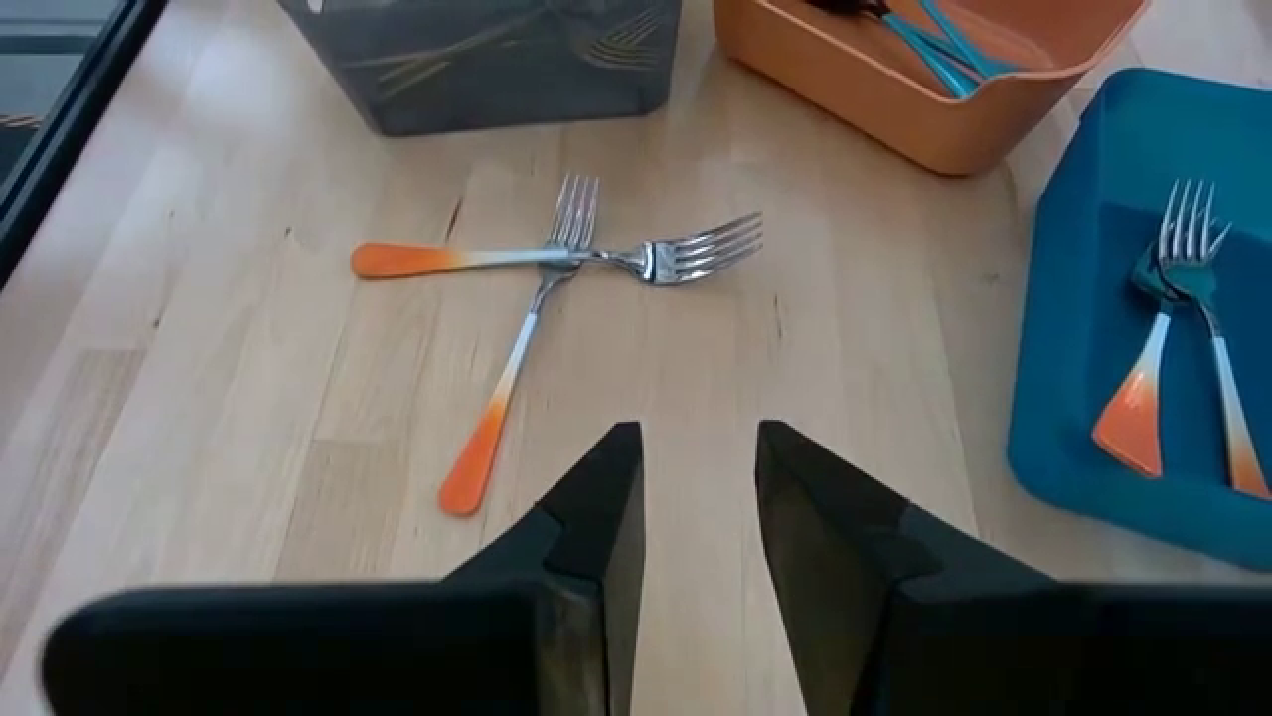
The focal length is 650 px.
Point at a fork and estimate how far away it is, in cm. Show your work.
Location: (668, 261)
Endpoints: (363, 276), (759, 246)
Size in pixels = sqrt((759 - 363)**2 + (276 - 246)**2) = 397 px
Real size ~ 19.7 cm
Depth = focal length * real size / size in pixels = 650 * 19.7 / 397 = 32.3 cm
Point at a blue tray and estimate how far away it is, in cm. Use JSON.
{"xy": [1173, 128], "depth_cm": 28.5}
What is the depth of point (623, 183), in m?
0.342
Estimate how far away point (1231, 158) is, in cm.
28.7
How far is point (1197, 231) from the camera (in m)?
0.301
